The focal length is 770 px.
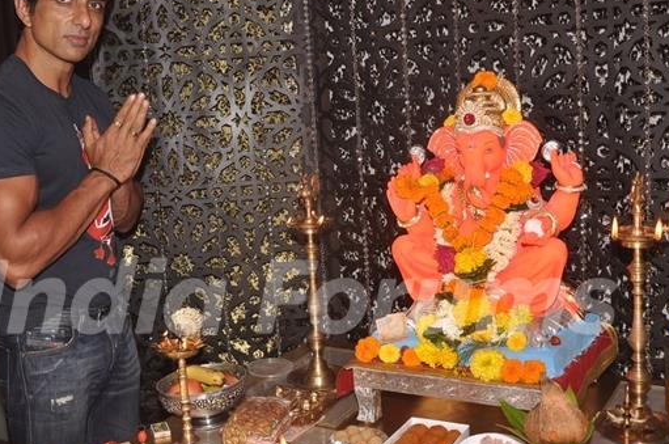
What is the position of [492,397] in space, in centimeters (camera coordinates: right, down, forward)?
(49, 55, 247)

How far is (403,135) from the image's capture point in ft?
11.2

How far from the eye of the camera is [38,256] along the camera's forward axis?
2337 mm

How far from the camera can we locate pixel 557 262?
106 inches

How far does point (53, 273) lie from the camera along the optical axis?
8.17 ft

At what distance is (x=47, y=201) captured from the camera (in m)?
2.45

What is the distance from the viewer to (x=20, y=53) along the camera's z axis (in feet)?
8.47

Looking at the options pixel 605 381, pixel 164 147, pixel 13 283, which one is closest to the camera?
pixel 13 283

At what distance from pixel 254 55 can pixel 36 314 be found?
5.12ft

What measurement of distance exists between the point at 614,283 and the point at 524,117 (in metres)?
0.74

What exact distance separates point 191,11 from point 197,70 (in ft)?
0.87

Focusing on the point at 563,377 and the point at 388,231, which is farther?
the point at 388,231

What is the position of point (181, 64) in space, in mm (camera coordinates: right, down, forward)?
(-703, -721, 3493)

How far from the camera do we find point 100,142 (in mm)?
2480

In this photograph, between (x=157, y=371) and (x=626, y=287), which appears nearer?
(x=626, y=287)

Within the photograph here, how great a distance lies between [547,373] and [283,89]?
1701mm

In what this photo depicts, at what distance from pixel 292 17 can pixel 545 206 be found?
141 cm

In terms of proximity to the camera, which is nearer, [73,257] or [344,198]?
[73,257]

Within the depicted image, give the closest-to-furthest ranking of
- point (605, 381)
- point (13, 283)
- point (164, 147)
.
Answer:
point (13, 283) → point (605, 381) → point (164, 147)

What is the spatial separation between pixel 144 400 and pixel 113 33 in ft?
5.65

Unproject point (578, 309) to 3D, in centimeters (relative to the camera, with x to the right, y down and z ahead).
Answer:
(87, 31, 282)

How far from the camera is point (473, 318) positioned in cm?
260

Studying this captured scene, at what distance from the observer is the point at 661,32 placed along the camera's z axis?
2905 mm
